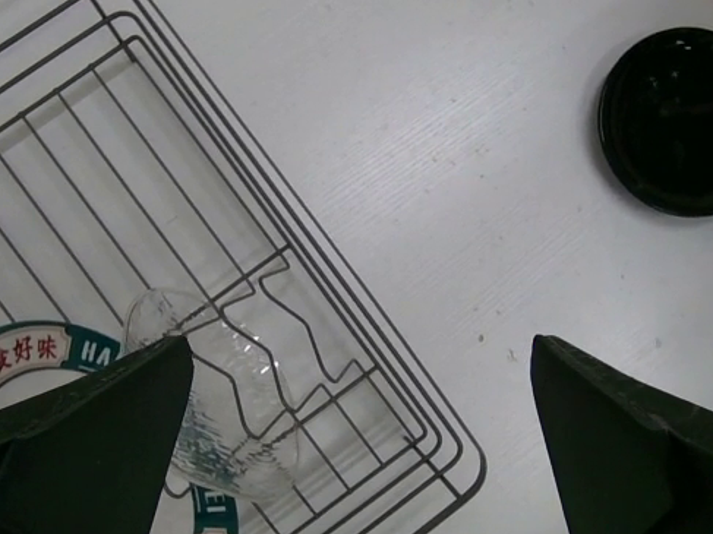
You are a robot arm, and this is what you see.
In the real scene, the spot at pixel (79, 272) and the spot at pixel (379, 108) are separated by 259 millimeters, point to point.
Of the spot at pixel (79, 272) and the spot at pixel (620, 528), the one sitting further away is the spot at pixel (79, 272).
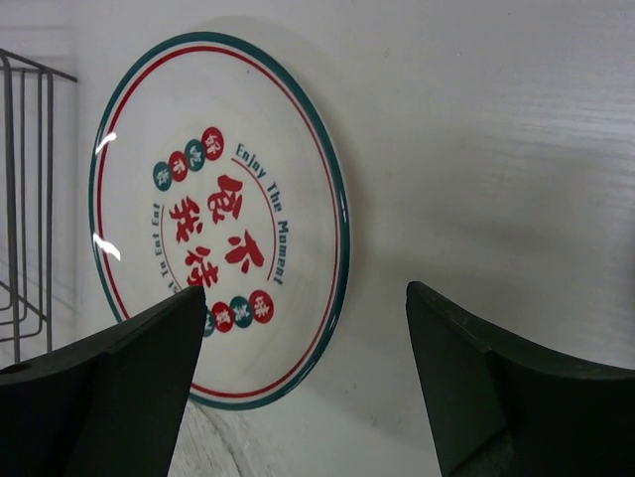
In the real scene, the spot at pixel (73, 323) and the spot at pixel (295, 245) are separated by 258 millimeters, point to point.
Of the spot at pixel (501, 404) and the spot at pixel (583, 264), the one sitting further away is the spot at pixel (583, 264).
